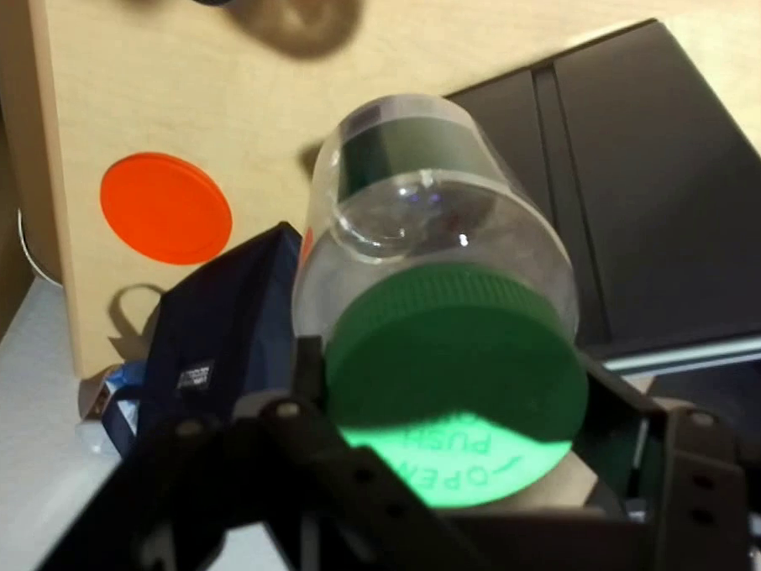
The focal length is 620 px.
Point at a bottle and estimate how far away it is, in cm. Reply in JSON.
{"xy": [438, 301], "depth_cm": 13.2}
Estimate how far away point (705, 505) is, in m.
0.09
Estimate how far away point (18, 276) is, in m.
0.93
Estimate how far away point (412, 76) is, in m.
0.56
